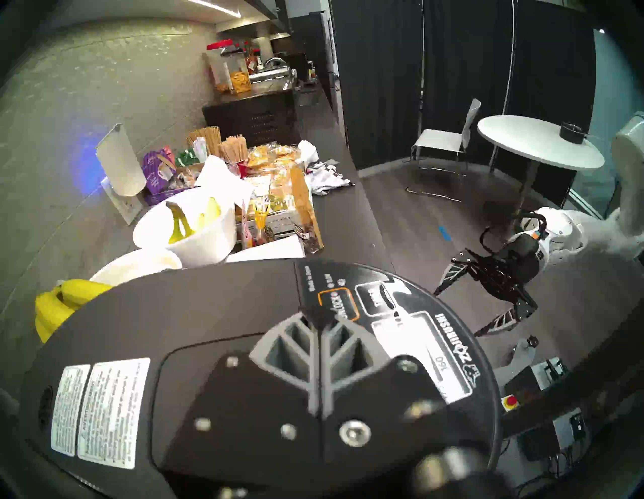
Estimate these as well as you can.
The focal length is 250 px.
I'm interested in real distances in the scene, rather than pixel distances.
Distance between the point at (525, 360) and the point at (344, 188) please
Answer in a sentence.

The point at (525, 360) and the point at (344, 188) are 1238 millimetres apart.

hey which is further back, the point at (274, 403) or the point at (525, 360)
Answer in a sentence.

Checking the point at (274, 403) against the point at (525, 360), the farther from the camera turns out to be the point at (525, 360).

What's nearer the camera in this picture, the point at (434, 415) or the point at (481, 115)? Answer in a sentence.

Between the point at (434, 415) and the point at (481, 115), the one more in the foreground is the point at (434, 415).

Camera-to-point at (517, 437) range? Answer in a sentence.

The scene depth at the point at (517, 437) is 811 millimetres.

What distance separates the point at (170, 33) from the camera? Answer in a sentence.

From the lens, the point at (170, 33) is about 695 millimetres away.

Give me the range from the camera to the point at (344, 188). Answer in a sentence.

The estimated depth of the point at (344, 188) from the camera is 844 millimetres.

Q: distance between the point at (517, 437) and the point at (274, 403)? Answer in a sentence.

distance from the point at (517, 437) to the point at (274, 403) is roughly 1383 millimetres

